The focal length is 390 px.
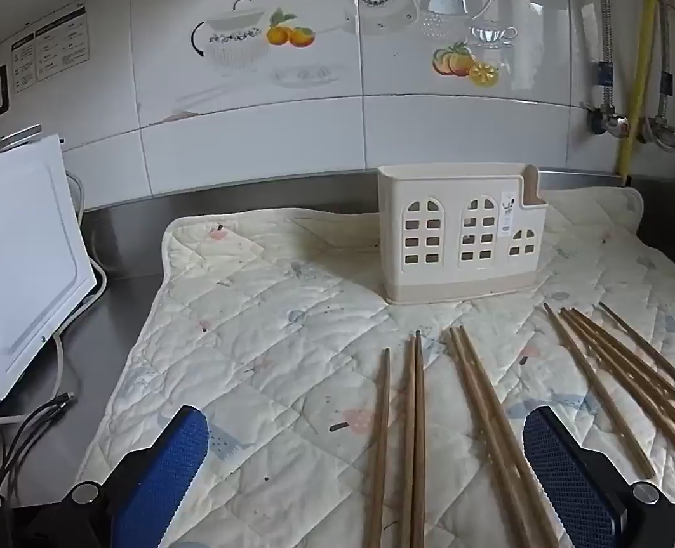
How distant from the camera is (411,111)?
20.43 inches

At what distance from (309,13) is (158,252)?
421 millimetres

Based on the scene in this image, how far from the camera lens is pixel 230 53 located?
1.545 feet

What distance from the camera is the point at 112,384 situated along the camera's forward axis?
1.163 feet

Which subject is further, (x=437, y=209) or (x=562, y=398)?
(x=437, y=209)

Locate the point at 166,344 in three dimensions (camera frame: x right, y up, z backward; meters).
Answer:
(-0.187, -0.073, -0.393)

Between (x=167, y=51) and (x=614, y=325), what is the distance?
0.680 metres

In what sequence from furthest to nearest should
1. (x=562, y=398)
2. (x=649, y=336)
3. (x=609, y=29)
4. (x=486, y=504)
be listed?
(x=609, y=29) → (x=649, y=336) → (x=562, y=398) → (x=486, y=504)

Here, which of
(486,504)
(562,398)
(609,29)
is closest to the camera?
(486,504)

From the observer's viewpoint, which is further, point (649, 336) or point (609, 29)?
point (609, 29)

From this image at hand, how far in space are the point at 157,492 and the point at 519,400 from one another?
0.288 meters

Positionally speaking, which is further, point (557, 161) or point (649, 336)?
point (557, 161)

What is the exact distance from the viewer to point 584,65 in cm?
47.3

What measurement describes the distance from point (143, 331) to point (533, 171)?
0.508m

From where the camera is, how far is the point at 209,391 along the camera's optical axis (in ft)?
1.061

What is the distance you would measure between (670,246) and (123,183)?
978 millimetres

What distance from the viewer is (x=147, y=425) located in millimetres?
285

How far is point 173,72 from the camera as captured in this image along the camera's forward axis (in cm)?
47.6

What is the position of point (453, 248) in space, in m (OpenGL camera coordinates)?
(0.124, 0.028, -0.406)

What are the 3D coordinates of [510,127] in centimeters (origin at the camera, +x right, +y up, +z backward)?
(26.0, 22.9, -52.8)

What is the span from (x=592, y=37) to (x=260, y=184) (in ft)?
1.917

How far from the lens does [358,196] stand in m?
0.550

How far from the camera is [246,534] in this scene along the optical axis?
0.659ft
